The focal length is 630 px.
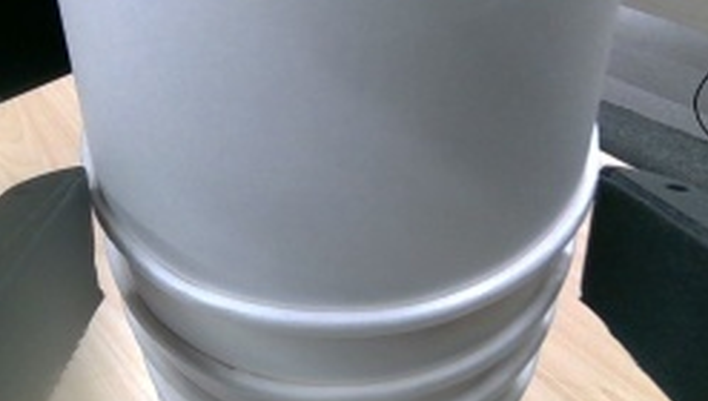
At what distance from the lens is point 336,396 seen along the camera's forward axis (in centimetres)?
8.1

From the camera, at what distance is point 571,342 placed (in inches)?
15.10

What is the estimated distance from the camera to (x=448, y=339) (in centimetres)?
7.9

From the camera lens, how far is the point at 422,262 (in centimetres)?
7.1

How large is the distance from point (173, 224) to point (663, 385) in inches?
2.65

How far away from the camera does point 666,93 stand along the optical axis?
1559 mm

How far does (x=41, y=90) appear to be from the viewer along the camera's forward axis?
0.56m

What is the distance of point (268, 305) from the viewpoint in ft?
0.24

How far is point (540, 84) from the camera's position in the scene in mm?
63

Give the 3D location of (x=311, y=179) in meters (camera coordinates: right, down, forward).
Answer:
(-0.004, -0.002, 0.062)

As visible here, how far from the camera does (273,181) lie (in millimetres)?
62

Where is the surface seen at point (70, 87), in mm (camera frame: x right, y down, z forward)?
(-271, -108, 563)

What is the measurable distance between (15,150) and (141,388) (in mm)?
267

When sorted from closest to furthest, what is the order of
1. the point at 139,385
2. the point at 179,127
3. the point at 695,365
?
the point at 179,127 → the point at 695,365 → the point at 139,385

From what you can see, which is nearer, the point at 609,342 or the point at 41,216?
the point at 41,216

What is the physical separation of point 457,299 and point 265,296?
0.02m

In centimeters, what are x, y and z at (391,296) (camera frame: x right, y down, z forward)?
(0.4, 1.1, 7.3)

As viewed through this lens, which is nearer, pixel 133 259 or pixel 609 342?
pixel 133 259

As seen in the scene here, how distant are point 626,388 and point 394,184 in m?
0.35

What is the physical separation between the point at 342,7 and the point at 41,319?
0.05 m

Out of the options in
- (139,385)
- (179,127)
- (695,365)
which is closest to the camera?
(179,127)
